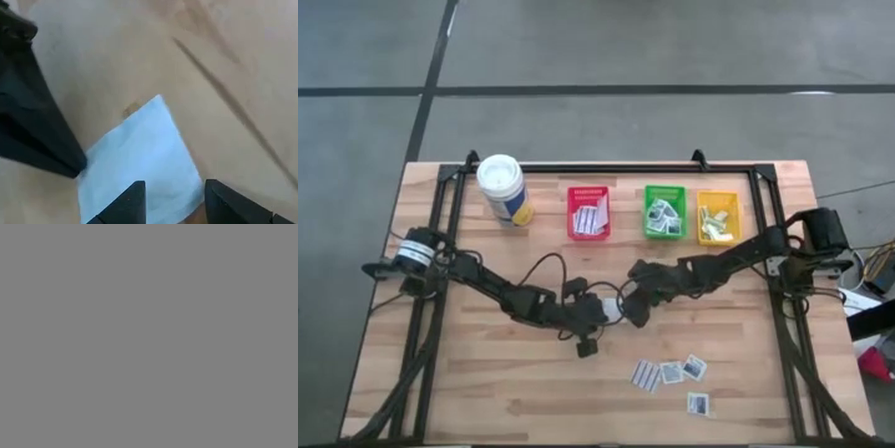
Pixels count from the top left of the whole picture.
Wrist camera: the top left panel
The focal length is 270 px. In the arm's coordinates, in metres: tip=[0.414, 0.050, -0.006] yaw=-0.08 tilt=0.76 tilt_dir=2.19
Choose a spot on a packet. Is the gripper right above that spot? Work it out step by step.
Packet: pixel (170, 196)
Spot straight below the gripper: (184, 196)
Error right in the image ≈ -0.006 m
Error up in the image ≈ 0.000 m
Image right, in the arm's axes = (cos(yaw), sin(yaw)) = (cos(-0.08), sin(-0.08)) = (0.997, -0.080)
Image up, in the arm's axes = (-sin(yaw), cos(yaw)) = (0.080, 0.997)
Move = error right × image right + error up × image up = -0.006 × (0.997, -0.080) + 0.000 × (0.080, 0.997) = (-0.006, 0.000) m
Target = tip + move = (0.414, 0.050) + (-0.006, 0.000) = (0.408, 0.050) m
Distance to move = √((-0.006)² + 0.000²) = 0.006 m
Lined up (within 0.02 m)? 0.006 < 0.02, so yes
